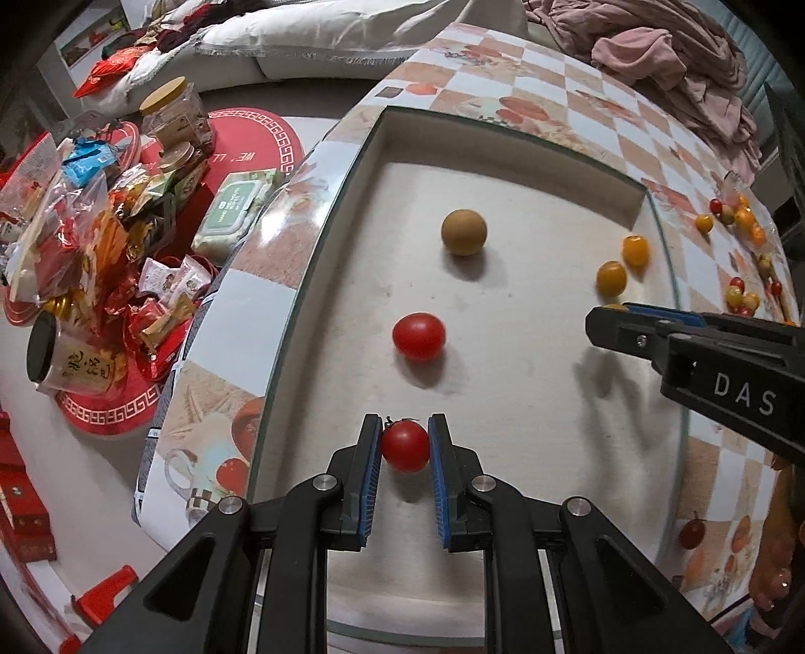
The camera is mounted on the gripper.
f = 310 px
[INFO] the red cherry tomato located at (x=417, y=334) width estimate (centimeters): 2.4
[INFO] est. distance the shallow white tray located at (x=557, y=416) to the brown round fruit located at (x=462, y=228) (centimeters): 11.0
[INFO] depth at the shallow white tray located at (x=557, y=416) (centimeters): 14.6
